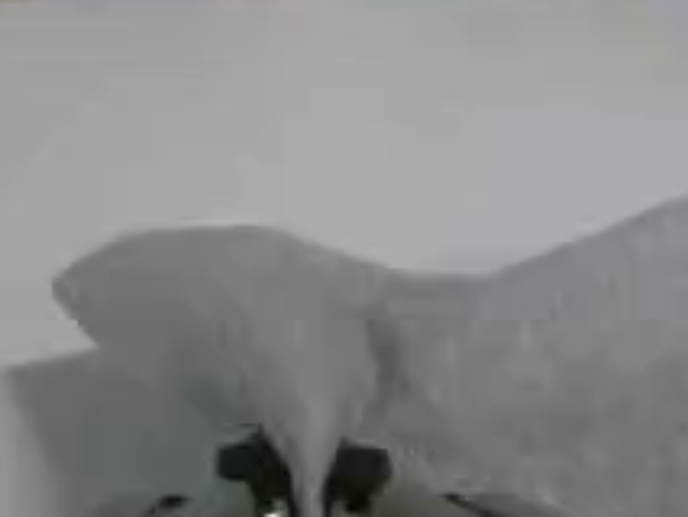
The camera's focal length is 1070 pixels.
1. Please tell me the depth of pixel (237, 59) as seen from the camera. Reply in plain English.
Maybe 49.9 centimeters.
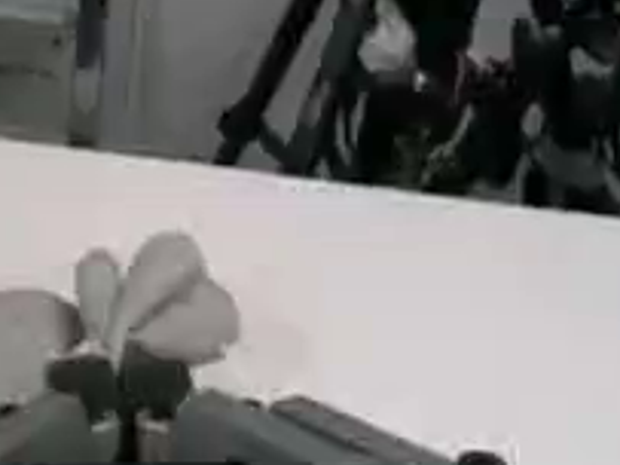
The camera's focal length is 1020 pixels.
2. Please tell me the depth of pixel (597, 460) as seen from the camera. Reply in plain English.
Maybe 23.9 centimeters.
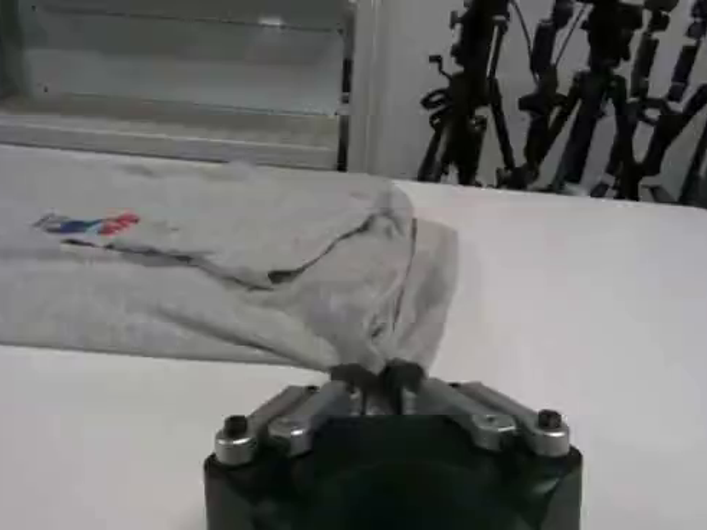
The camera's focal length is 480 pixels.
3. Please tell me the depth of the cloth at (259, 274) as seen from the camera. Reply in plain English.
Maybe 30.6 centimeters.
